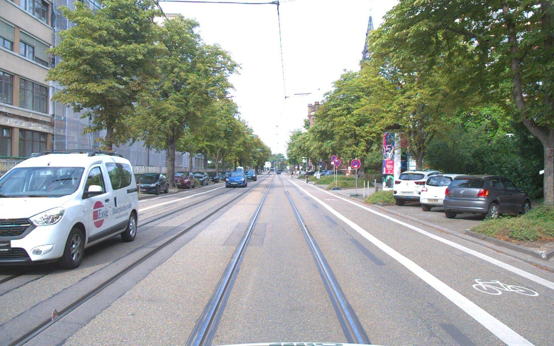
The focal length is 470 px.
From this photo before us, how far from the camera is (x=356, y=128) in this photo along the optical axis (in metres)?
41.2

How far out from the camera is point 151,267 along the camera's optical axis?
23.6ft

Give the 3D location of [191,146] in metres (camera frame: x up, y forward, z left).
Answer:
(2.22, 46.00, 8.87)

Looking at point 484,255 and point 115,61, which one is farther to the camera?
point 115,61

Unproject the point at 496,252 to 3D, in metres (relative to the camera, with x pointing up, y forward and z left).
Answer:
(-1.59, 9.41, -4.33)

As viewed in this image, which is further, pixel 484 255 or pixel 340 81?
pixel 340 81

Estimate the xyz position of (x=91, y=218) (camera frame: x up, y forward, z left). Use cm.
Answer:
(-76, 765, 313)

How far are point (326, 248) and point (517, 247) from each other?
396cm

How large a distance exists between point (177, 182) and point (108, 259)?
33665mm

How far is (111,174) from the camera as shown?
921 cm

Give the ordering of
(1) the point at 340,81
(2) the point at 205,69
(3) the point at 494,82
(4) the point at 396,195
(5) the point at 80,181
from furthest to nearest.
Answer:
1. (1) the point at 340,81
2. (2) the point at 205,69
3. (4) the point at 396,195
4. (3) the point at 494,82
5. (5) the point at 80,181

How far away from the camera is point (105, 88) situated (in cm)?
2126

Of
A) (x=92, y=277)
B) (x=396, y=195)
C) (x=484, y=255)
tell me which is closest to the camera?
(x=92, y=277)

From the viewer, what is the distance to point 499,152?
2601 centimetres

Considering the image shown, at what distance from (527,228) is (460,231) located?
188 cm

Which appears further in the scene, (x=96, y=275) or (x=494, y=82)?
(x=494, y=82)

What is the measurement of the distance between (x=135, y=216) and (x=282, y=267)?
415 centimetres

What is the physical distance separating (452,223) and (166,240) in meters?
8.71

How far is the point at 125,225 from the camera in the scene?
30.5 feet

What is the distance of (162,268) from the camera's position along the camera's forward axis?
7152 millimetres

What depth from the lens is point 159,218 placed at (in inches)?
595

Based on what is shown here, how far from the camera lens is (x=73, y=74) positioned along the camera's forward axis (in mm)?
21851

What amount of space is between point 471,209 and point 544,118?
347cm
